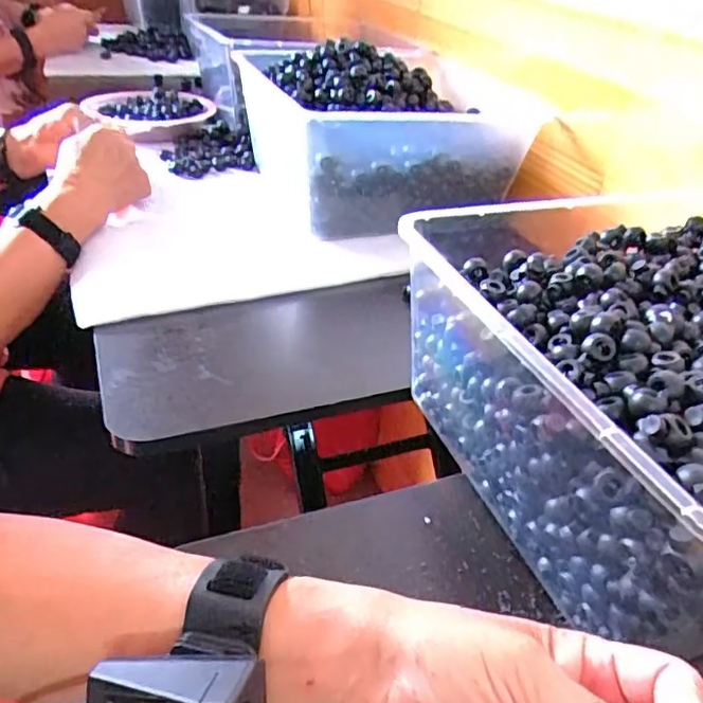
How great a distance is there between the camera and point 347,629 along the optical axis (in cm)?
25.6

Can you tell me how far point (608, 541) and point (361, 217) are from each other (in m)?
0.50

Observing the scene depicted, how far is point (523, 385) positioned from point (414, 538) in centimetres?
11.9

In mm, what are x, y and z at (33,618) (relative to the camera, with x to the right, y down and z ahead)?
(-140, 118, 274)

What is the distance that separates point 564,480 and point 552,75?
0.88 m

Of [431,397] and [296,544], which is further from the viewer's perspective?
[431,397]

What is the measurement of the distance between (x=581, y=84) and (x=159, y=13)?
2.623 feet

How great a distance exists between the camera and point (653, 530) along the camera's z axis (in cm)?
26.8

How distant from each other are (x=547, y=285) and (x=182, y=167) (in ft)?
1.91

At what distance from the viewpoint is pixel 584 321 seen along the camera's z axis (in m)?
0.37

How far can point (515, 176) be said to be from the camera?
0.76 meters

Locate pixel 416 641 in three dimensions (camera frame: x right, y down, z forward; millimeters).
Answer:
(25, 113, 241)

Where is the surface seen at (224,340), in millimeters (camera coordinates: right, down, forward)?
(-112, -10, 548)

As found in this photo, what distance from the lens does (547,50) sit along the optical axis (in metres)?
0.96

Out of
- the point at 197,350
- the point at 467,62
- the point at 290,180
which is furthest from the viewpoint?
the point at 467,62

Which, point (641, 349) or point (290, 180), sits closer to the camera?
point (641, 349)

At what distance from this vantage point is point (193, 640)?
26.0 centimetres

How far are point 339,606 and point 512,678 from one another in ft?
0.26

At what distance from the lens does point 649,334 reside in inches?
14.28

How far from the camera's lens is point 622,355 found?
35.0cm

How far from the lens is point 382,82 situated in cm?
72.6

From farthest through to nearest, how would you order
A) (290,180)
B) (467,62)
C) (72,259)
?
(467,62), (290,180), (72,259)

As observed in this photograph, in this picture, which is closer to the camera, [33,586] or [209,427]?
[33,586]
